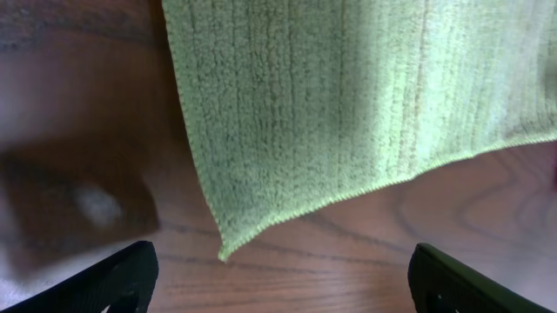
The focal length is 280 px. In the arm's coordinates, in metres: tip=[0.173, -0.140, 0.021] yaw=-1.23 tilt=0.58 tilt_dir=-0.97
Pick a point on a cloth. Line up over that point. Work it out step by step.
Cloth: pixel (346, 92)
Where the gripper would land: (241, 219)
Gap right in the picture: about 0.057 m
Gap up in the picture: about 0.049 m
Picture right, in the arm's axes = (cos(yaw), sin(yaw)) = (cos(-1.23), sin(-1.23)) = (0.334, -0.942)
Picture up, in the arm's axes = (-sin(yaw), cos(yaw)) = (0.942, 0.334)
Move = gap right * picture right + gap up * picture up = 0.057 * (0.334, -0.942) + 0.049 * (0.942, 0.334) = (0.065, -0.037) m
New position = tip + move = (0.173, -0.140) + (0.065, -0.037) = (0.238, -0.177) m
Distance to move = sqrt(0.065^2 + (-0.037)^2) = 0.075 m
Already lined up (within 0.02 m)? 0.075 >= 0.02, so no
